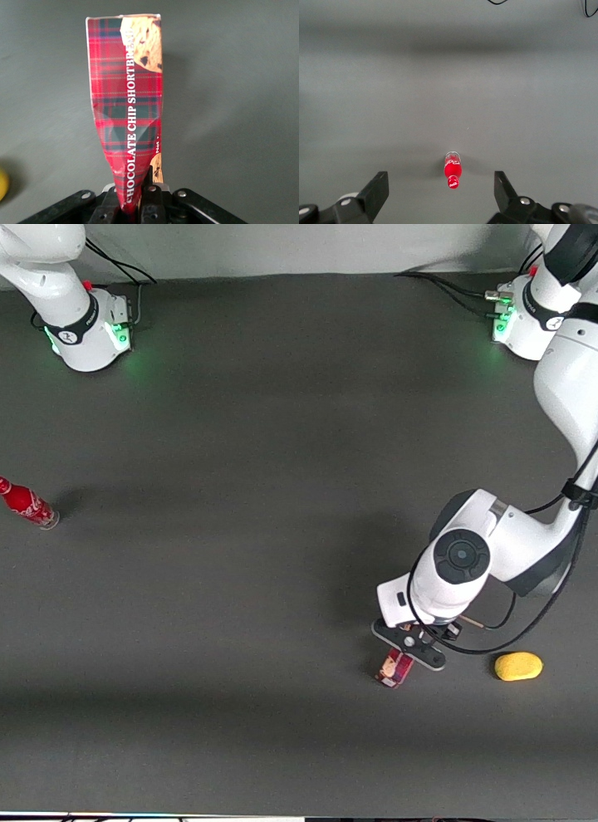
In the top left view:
<question>Estimate the distance between the camera and pixel [158, 19]. Give it in centimeters.</question>
<answer>8.2</answer>
<question>Which one is farther, camera-wise: pixel [163, 176] or the red plaid box located at [128, 107]?</question>
<answer>pixel [163, 176]</answer>
<question>Which sits closer to the camera, pixel [49, 201] or pixel [53, 215], in this frame?</question>
<answer>pixel [53, 215]</answer>
<question>Please estimate how far the red plaid box located at [128, 107] lies from pixel [154, 203]. Give it in centimeters.</question>
<answer>5.2</answer>
<question>Estimate the distance that separates pixel [158, 19] and pixel [152, 31]. Give it in centimeters.</question>
<answer>0.6</answer>
<question>How much distance separates the camera from pixel [106, 67] (centimeters)?</question>
<answer>8.6</answer>
<question>How long would a straight line from pixel [49, 201] to pixel [163, 176] be (centimeters)?</question>
<answer>13.7</answer>
<question>Pixel [53, 215] to pixel [106, 67], how far (centimeters)?</question>
<answer>8.0</answer>
